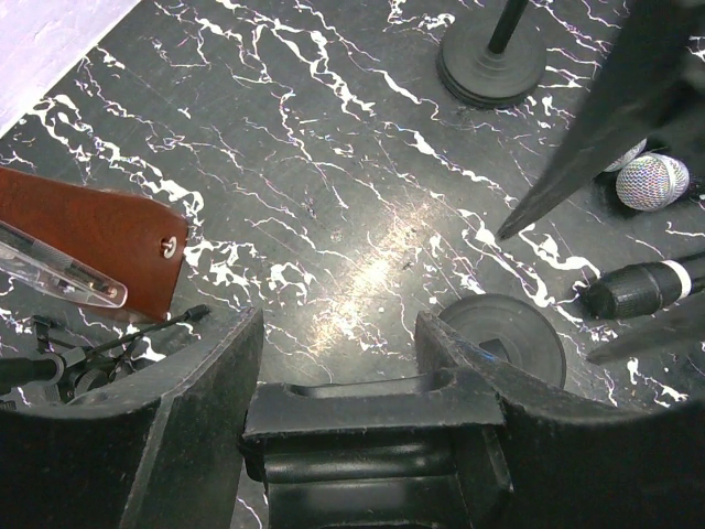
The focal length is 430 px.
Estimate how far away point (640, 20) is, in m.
0.120
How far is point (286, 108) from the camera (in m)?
0.441
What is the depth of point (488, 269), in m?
0.406
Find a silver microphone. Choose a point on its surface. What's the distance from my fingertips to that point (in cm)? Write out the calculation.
Where the fingertips would meet: at (338, 320), depth ≈ 14.9 cm
Silver microphone: at (654, 179), depth ≈ 37.2 cm
Forward = object depth - fingertip depth = 37.2 - 14.9 = 22.3 cm
Right of the fingertips ≈ 27.3 cm
Down from the fingertips ≈ -9.6 cm
Straight-line distance = √(forward² + right² + down²) = √(22.3² + 27.3² + (-9.6)²) = 36.5 cm
